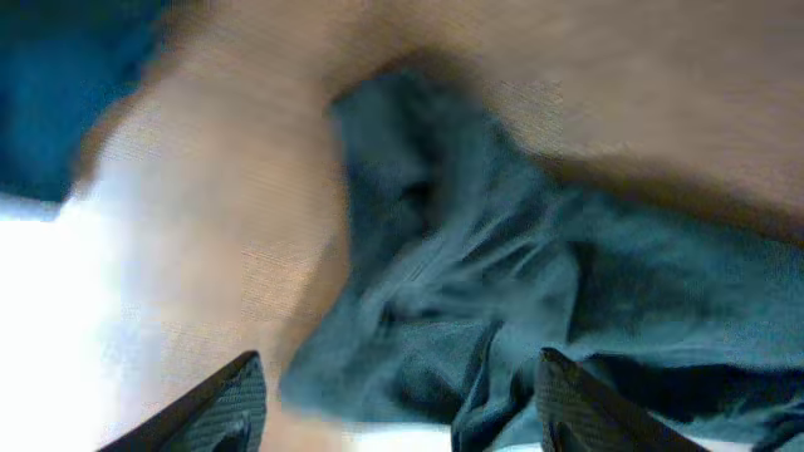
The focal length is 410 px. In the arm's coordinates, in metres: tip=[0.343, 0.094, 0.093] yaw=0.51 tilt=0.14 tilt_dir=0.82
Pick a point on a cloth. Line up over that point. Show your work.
Cloth: at (511, 264)
Going straight down, the gripper lands at: (373, 217)
Error right in the picture ≈ 0.062 m
Error up in the picture ≈ -0.021 m
Picture right, in the arm's axes = (cos(yaw), sin(yaw)) = (cos(0.51), sin(0.51)) = (0.873, 0.488)
Picture up, in the arm's axes = (-sin(yaw), cos(yaw)) = (-0.488, 0.873)
Move = error right × picture right + error up × picture up = 0.062 × (0.873, 0.488) + (-0.021) × (-0.488, 0.873) = (0.064, 0.012) m
Target = tip + move = (0.343, 0.094) + (0.064, 0.012) = (0.407, 0.106) m
Distance to move = √(0.064² + 0.012²) = 0.065 m
Already lined up (within 0.02 m)? 0.065 ≥ 0.02, so no
